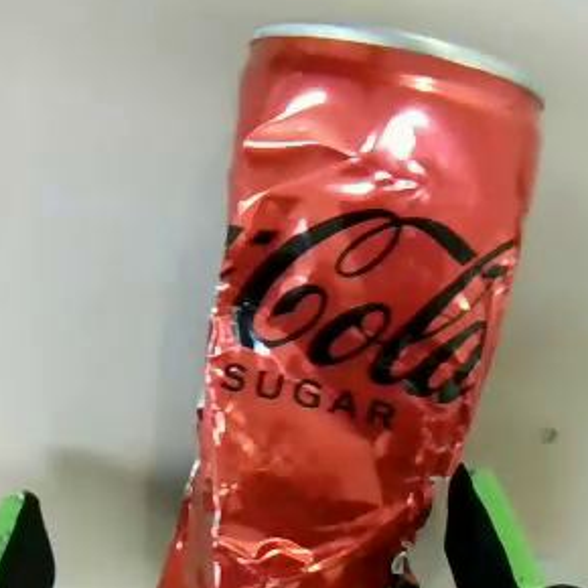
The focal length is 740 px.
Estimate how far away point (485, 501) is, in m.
0.121
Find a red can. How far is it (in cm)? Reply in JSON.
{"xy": [386, 147], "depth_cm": 9.9}
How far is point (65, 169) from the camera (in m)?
0.147
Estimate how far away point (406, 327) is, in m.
0.105
